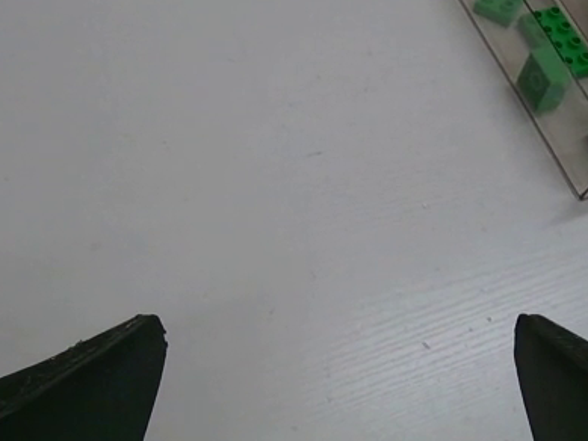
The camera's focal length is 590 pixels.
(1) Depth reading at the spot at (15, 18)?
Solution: 46cm
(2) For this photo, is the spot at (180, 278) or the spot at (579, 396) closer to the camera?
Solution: the spot at (579, 396)
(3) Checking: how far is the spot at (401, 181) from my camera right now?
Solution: 39cm
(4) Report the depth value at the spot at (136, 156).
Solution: 40cm
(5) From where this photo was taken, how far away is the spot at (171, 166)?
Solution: 40cm
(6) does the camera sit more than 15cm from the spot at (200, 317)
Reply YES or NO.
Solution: YES
